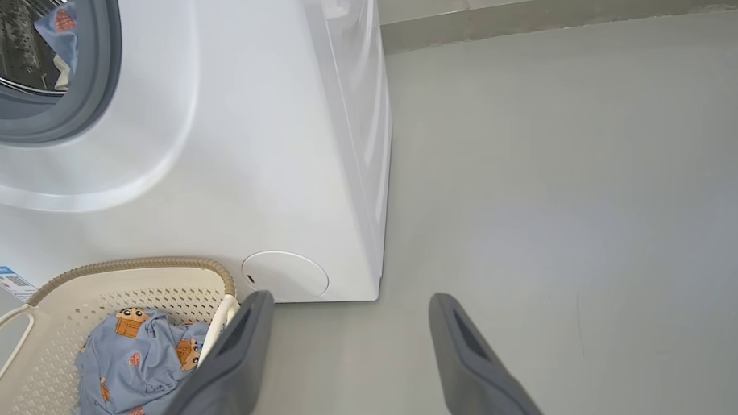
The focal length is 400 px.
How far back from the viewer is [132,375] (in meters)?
0.457

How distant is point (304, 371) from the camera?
464 millimetres

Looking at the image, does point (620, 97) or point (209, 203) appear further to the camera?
point (620, 97)

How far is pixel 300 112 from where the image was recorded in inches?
12.14

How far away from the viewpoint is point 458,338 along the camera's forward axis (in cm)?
8.4

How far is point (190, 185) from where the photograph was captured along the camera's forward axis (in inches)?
14.62

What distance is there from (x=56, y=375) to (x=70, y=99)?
35.6 centimetres

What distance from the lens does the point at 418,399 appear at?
0.420 meters

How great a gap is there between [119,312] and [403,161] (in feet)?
1.640

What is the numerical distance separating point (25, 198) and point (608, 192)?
0.747m

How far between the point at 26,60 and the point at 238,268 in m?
0.343

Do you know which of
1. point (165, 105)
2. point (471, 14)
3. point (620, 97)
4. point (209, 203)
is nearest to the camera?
point (165, 105)

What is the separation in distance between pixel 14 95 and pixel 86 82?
6.33 inches

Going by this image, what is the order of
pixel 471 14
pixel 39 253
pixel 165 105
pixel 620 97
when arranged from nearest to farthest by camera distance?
pixel 165 105
pixel 39 253
pixel 620 97
pixel 471 14

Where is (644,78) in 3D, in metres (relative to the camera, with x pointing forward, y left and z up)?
(0.763, -0.498, 0.233)

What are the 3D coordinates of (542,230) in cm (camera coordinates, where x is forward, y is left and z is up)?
(55.9, -23.7, -3.2)

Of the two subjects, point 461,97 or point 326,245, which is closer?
point 326,245

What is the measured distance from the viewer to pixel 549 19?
95.8 cm

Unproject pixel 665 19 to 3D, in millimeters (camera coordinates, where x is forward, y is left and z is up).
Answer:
(893, -626, 397)

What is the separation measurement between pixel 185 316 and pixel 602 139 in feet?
2.249

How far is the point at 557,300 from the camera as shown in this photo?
480 mm

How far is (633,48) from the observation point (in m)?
0.835

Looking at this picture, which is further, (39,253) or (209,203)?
(39,253)
